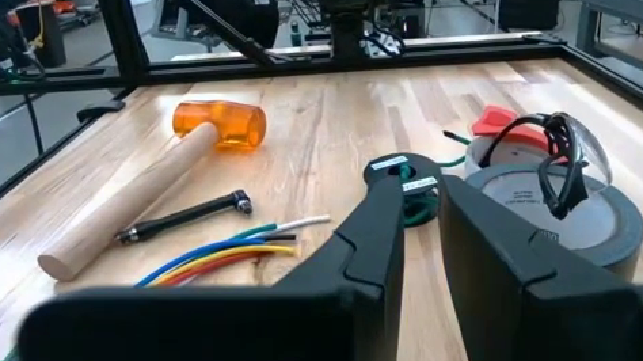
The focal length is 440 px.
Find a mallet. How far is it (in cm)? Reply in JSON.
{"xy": [220, 124], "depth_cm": 48.9}
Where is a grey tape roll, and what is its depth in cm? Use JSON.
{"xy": [602, 227], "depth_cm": 23.9}
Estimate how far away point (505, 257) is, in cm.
6.6
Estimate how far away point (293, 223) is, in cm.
37.0
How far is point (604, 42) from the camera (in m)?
2.026
